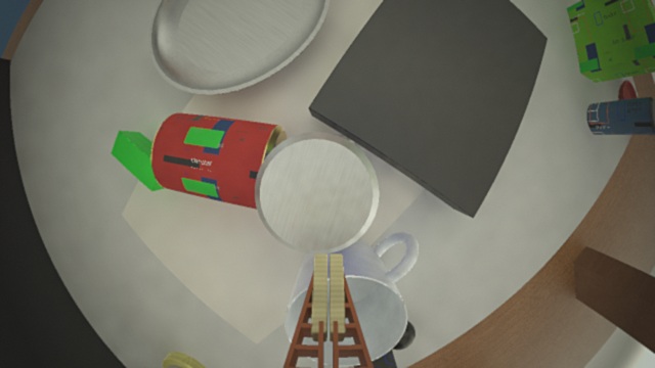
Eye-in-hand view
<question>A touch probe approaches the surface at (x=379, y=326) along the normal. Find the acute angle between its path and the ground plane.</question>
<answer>2°.</answer>
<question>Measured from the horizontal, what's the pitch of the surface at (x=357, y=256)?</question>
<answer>88°.</answer>
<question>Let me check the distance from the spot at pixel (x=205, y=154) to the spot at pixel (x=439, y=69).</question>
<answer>8.2 in.</answer>
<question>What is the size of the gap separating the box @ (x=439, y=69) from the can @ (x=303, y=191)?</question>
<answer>0.5 in.</answer>
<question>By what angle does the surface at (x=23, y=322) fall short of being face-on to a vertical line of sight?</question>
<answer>90°.</answer>
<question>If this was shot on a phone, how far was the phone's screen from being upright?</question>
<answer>83°.</answer>
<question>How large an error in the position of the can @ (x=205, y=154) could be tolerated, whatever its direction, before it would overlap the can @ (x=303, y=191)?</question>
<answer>0.2 in.</answer>
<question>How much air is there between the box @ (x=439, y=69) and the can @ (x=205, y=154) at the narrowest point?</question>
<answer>1.1 in.</answer>
